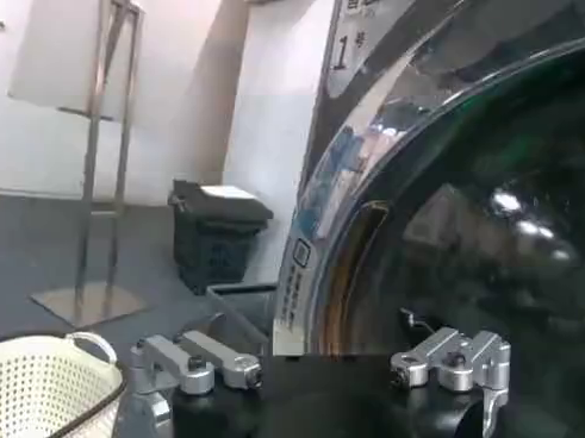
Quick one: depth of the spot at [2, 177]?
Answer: Roughly 2.61 metres.
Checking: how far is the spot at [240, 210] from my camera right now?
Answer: 1.78 metres.
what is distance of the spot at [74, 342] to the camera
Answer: Estimated at 0.79 metres.
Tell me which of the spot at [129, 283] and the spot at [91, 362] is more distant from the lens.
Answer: The spot at [129, 283] is more distant.
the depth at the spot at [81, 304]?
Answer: About 1.51 metres.
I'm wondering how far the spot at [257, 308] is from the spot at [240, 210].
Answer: roughly 0.55 metres
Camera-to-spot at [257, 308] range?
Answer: Maybe 1.38 metres.
